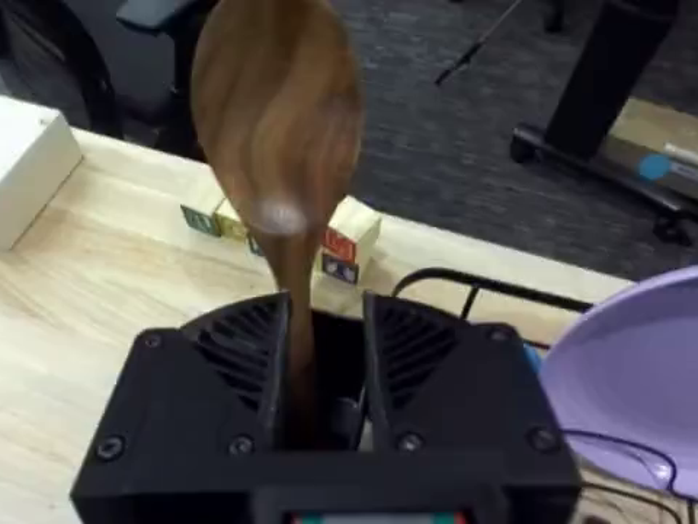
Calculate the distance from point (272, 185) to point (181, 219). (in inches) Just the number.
9.8

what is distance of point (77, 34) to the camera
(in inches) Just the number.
33.1

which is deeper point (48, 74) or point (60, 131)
point (48, 74)

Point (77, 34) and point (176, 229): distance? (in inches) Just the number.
24.3

